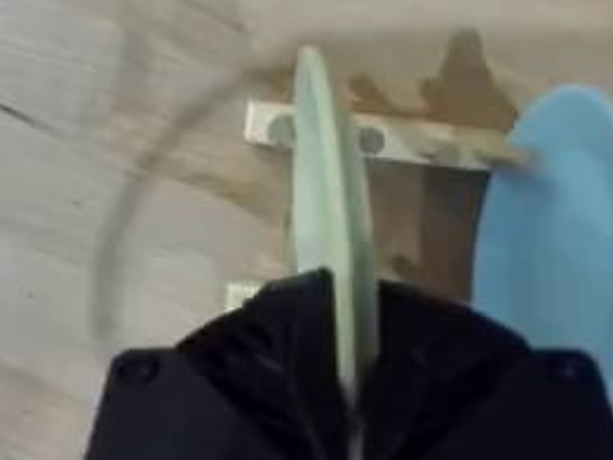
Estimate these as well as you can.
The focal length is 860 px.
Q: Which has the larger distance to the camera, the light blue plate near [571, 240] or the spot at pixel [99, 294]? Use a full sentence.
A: For the light blue plate near [571, 240] versus the spot at pixel [99, 294], the deeper object is the spot at pixel [99, 294].
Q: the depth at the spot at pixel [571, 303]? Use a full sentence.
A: The range from the camera to the spot at pixel [571, 303] is 239 mm.
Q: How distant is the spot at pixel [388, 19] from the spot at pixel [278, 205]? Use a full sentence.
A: Going straight from the spot at pixel [278, 205] to the spot at pixel [388, 19] covers 81 mm.
